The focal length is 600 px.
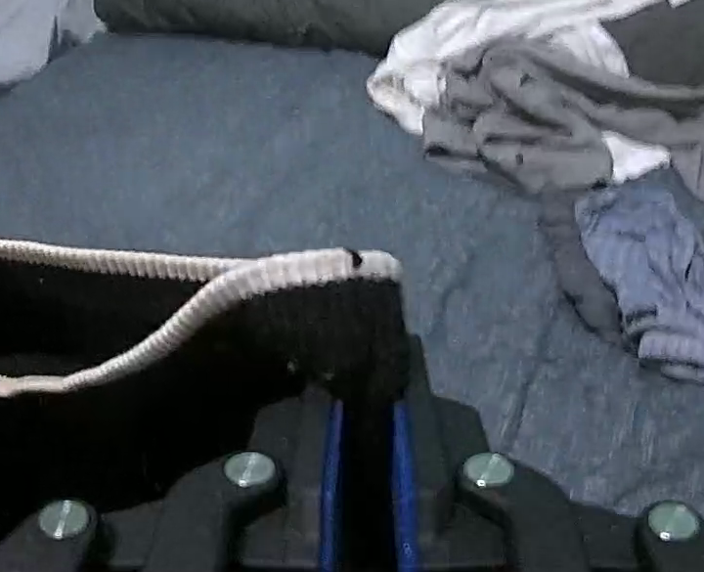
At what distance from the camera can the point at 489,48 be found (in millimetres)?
796

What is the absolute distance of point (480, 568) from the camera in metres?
0.075

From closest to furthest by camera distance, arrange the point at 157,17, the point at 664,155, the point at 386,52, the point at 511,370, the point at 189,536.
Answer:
the point at 189,536 → the point at 511,370 → the point at 664,155 → the point at 386,52 → the point at 157,17

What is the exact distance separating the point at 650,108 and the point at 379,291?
82.2 centimetres

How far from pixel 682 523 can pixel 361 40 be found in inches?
39.74

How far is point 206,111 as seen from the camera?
0.941m

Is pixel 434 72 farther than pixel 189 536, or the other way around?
pixel 434 72

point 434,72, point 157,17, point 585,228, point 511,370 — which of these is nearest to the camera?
point 511,370

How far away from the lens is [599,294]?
0.582 meters

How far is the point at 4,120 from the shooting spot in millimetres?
987

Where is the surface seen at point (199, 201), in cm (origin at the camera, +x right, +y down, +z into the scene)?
(-20.3, -10.9, 78.0)

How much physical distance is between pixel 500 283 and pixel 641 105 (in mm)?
374

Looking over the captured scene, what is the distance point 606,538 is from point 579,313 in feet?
1.841

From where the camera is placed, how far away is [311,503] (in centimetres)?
8.8

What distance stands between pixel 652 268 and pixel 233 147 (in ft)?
1.969

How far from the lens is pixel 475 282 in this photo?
64.8 centimetres

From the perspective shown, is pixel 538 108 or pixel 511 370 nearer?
pixel 511 370

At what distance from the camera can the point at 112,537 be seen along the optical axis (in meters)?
0.080

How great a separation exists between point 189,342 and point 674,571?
0.298 feet

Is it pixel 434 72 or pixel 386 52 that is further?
pixel 386 52

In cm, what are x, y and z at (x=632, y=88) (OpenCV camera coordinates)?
(40.0, -27.0, 75.3)

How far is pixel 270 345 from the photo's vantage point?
0.108 metres

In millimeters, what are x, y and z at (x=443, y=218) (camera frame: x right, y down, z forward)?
(111, -81, 722)
